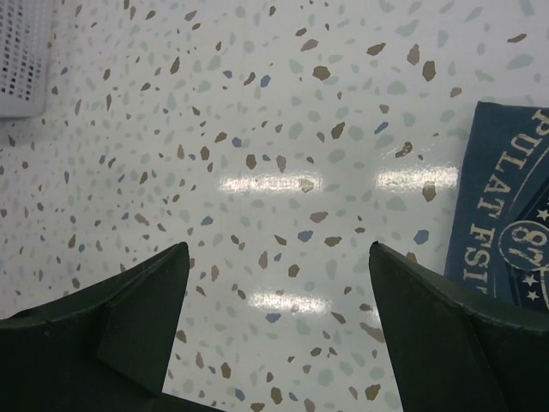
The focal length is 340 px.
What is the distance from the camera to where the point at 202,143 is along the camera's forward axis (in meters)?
0.44

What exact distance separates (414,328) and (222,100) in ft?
1.29

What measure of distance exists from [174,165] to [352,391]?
35.2cm

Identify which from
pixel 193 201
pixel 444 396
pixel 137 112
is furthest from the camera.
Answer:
pixel 137 112

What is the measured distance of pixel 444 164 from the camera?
322 mm

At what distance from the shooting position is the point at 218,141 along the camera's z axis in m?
0.43

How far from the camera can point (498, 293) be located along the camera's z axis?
0.825ft

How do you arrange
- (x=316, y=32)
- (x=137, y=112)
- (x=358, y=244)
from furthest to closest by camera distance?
(x=137, y=112) → (x=316, y=32) → (x=358, y=244)

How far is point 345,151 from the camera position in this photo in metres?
0.36

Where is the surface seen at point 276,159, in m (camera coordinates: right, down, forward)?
(-0.006, -0.061, 0.397)

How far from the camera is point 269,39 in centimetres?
40.7

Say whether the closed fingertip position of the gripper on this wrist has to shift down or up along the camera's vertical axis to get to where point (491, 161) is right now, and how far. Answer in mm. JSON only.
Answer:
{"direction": "up", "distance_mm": 57}

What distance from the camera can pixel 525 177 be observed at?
0.25 m

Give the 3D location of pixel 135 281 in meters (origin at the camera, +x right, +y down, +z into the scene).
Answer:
(-0.043, 0.021, 0.098)

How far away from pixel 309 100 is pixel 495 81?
0.18m

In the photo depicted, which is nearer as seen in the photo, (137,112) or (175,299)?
(175,299)

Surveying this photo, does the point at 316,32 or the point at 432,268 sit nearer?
the point at 432,268

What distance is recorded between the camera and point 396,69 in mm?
344

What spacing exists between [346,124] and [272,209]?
12.5 centimetres

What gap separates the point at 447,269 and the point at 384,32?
9.80 inches

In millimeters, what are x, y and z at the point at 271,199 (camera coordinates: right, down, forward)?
(-12, -14, 398)

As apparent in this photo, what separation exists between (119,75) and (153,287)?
1.680ft

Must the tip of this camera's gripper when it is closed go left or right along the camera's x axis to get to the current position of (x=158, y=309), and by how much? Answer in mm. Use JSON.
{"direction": "left", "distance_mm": 40}

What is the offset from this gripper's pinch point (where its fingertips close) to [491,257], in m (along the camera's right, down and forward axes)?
(0.162, 0.017, 0.106)

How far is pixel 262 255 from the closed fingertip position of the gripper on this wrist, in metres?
0.25

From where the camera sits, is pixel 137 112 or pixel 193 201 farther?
pixel 137 112

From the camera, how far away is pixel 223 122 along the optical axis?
431 mm
